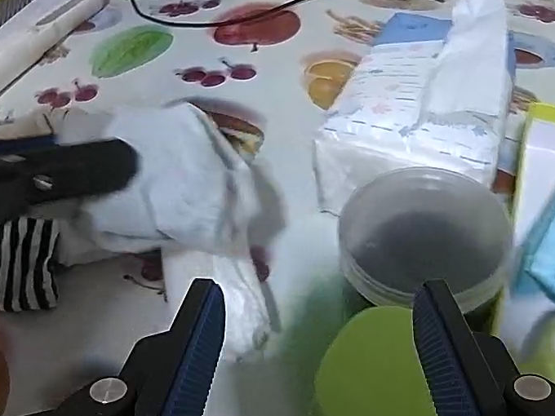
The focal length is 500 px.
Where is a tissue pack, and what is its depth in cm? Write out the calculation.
Pixel: (428, 95)
Edges: (327, 116), (511, 84)
Span in pixels = √((511 − 327)² + (116 − 84)²) = 187 px
Actual span ≈ 9.0 cm
Depth = focal length × actual span / span in pixels = 500 × 9.0 / 187 = 24.1 cm
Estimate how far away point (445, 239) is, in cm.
18.4
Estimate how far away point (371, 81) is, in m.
0.259
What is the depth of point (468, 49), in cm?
24.3
